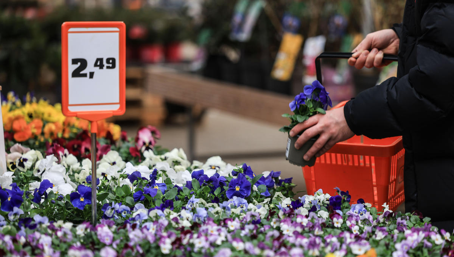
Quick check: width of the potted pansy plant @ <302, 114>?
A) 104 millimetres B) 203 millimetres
A
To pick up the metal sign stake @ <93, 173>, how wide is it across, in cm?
0.8 centimetres
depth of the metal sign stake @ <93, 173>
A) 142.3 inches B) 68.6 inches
B
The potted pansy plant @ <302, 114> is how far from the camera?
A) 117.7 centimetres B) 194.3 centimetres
B
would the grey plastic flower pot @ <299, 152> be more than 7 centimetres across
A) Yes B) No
A
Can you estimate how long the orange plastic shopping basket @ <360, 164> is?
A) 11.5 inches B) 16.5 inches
B
